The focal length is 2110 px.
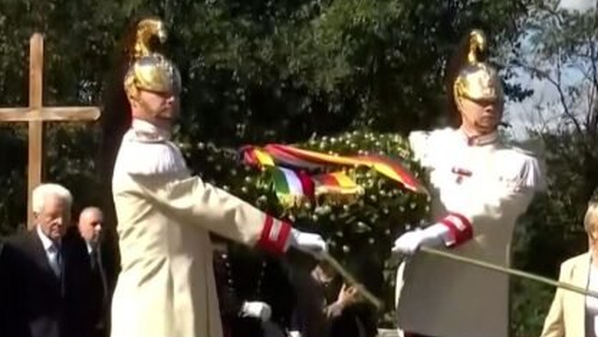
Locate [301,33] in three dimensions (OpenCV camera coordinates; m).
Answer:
(0.02, -1.49, 23.38)

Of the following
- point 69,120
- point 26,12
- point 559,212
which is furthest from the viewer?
point 559,212

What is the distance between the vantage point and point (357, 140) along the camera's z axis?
8.38 meters

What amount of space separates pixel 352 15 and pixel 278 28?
1.11 metres

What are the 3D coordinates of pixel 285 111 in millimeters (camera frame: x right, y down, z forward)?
(-155, -643, 23921)

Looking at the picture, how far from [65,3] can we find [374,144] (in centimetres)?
1438

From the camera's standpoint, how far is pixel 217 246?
939 centimetres

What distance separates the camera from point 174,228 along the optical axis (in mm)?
7724

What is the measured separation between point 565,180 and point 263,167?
20.0 m

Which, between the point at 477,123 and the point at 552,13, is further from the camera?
the point at 552,13

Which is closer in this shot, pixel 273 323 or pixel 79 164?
pixel 273 323

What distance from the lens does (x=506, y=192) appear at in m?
8.09

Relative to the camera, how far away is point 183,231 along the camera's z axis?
7.74m

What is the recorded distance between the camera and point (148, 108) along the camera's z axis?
7708mm

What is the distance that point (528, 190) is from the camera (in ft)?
26.8

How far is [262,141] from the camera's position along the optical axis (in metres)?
23.5

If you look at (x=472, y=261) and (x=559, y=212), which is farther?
(x=559, y=212)

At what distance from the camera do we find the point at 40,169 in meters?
13.7

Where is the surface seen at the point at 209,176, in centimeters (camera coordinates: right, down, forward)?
(-35, 3, 820)

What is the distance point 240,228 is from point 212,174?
703 mm

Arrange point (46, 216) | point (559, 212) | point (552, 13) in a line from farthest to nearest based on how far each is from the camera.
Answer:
point (552, 13), point (559, 212), point (46, 216)

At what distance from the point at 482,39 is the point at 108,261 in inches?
155

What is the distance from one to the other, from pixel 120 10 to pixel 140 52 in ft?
47.9
